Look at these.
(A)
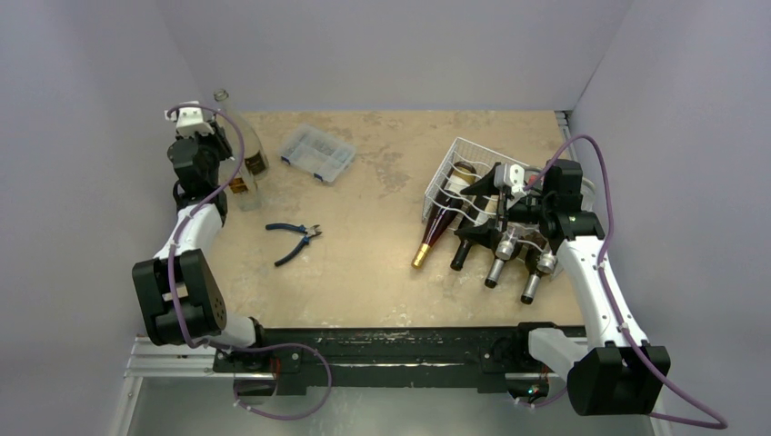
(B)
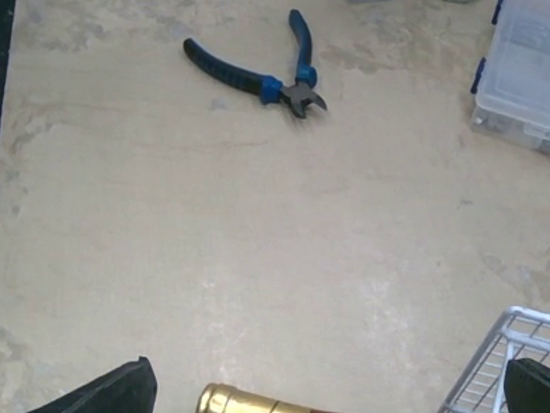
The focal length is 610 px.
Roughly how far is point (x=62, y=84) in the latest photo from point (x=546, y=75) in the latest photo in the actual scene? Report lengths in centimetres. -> 43.8 cm
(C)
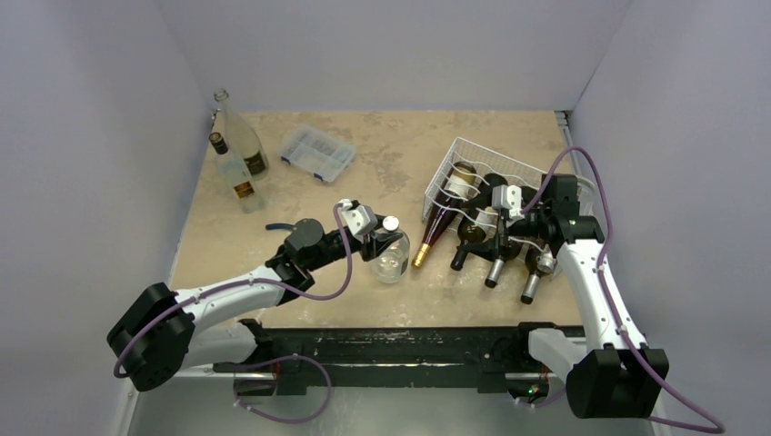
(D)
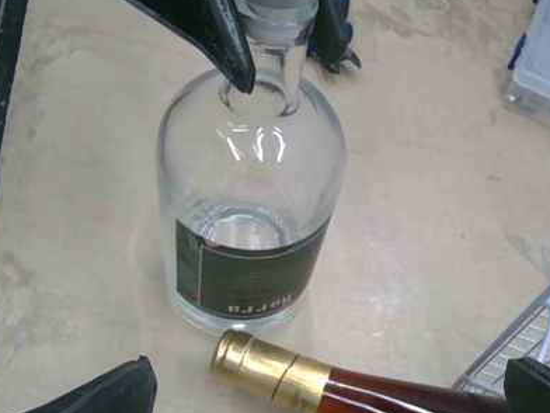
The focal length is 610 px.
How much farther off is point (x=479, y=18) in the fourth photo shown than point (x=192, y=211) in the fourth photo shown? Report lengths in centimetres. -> 31.8 cm
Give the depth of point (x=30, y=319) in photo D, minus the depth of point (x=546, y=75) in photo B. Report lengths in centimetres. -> -16.4 cm
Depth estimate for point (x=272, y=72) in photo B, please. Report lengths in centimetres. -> 58.6 cm
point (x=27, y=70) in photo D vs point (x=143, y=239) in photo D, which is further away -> point (x=27, y=70) in photo D
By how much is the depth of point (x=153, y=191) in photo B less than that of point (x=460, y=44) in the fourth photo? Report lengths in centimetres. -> 8.4 cm
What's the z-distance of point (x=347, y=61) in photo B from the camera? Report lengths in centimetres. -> 60.2 cm
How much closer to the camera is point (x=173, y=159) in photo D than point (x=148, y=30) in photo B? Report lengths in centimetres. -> 33.3 cm
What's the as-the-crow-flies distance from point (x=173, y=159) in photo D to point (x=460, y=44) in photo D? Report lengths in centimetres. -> 39.4 cm
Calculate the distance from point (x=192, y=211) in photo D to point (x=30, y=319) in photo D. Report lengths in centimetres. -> 15.5 cm
